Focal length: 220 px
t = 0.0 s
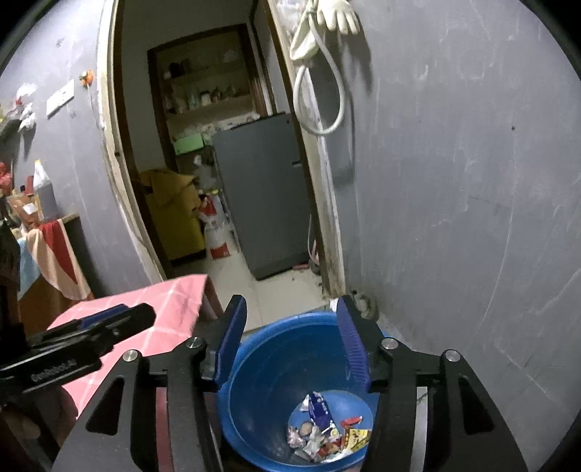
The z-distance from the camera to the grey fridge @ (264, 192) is 1116 millimetres.
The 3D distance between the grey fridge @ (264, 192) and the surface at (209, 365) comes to 1091 millimetres.
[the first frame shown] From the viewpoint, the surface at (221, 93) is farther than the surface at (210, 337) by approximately 1526 millimetres.
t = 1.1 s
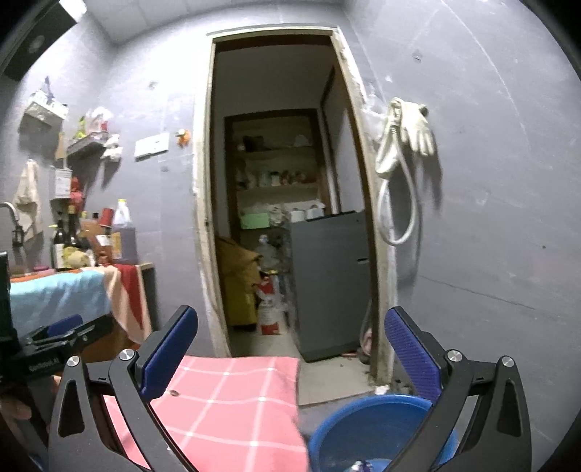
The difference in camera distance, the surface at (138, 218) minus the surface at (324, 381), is -242 millimetres.
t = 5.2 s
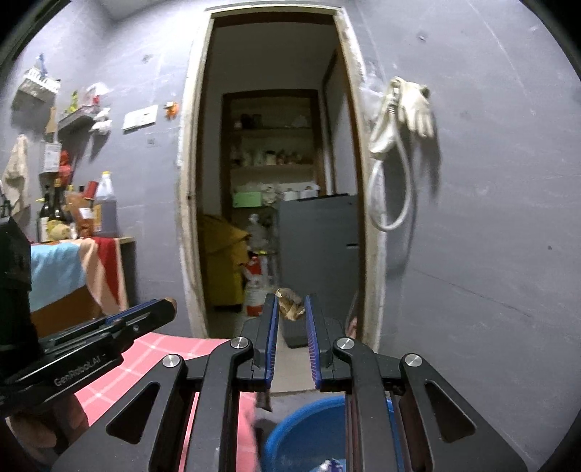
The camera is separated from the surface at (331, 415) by 343 millimetres.
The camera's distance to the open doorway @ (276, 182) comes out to 2041 millimetres.
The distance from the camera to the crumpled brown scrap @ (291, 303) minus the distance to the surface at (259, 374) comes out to 62 millimetres.
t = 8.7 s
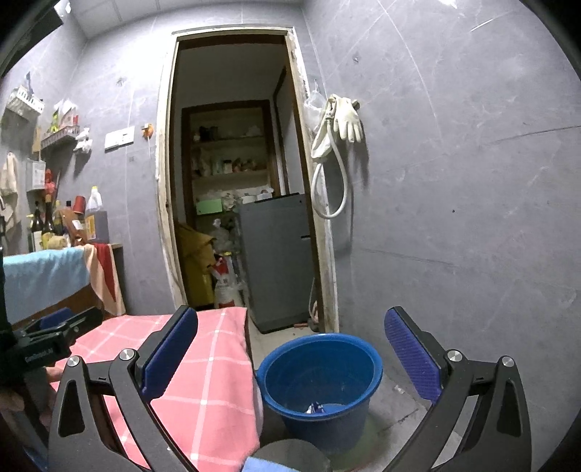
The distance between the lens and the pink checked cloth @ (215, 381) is 300 millimetres.
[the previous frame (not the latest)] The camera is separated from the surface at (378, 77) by 696 millimetres.
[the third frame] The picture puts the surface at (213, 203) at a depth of 1940 millimetres.
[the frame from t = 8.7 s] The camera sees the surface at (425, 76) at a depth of 412 millimetres.
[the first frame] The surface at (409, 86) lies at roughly 367 millimetres from the camera.
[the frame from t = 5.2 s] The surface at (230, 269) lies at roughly 1709 millimetres from the camera.
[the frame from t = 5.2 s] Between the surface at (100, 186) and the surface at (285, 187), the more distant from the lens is the surface at (285, 187).
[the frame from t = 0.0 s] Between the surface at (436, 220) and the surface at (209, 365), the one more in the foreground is the surface at (209, 365).
